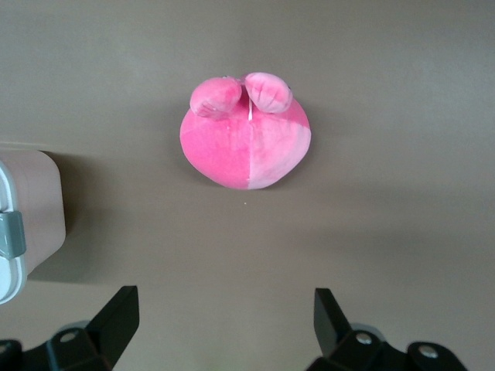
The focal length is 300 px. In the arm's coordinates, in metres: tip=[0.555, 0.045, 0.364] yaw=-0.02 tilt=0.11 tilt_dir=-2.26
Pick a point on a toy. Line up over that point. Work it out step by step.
Toy: pixel (247, 138)
Going straight down, the gripper lands at: (253, 189)
Gap right in the image ≈ -0.004 m
Gap up in the image ≈ 0.075 m
Image right, in the arm's axes = (cos(yaw), sin(yaw)) = (cos(-0.02), sin(-0.02)) = (1.000, -0.020)
Image up, in the arm's axes = (-sin(yaw), cos(yaw)) = (0.020, 1.000)
Move = gap right * image right + gap up * image up = -0.004 * (1.000, -0.020) + 0.075 * (0.020, 1.000) = (-0.003, 0.075) m
Target = tip + move = (0.555, 0.045) + (-0.003, 0.075) = (0.552, 0.120) m
Length of the move = sqrt((-0.003)^2 + 0.075^2) = 0.075 m
Lined up before the move (within 0.02 m)? 0.075 >= 0.02, so no
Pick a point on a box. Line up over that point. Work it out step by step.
Box: pixel (34, 205)
Going straight down, the gripper lands at: (253, 189)
Gap right in the image ≈ -0.333 m
Gap up in the image ≈ -0.026 m
Image right, in the arm's axes = (cos(yaw), sin(yaw)) = (cos(-0.02), sin(-0.02)) = (1.000, -0.020)
Image up, in the arm's axes = (-sin(yaw), cos(yaw)) = (0.020, 1.000)
Move = gap right * image right + gap up * image up = -0.333 * (1.000, -0.020) + (-0.026) * (0.020, 1.000) = (-0.334, -0.019) m
Target = tip + move = (0.555, 0.045) + (-0.334, -0.019) = (0.221, 0.026) m
Length of the move = sqrt((-0.334)^2 + (-0.019)^2) = 0.335 m
Lined up before the move (within 0.02 m)? 0.335 >= 0.02, so no
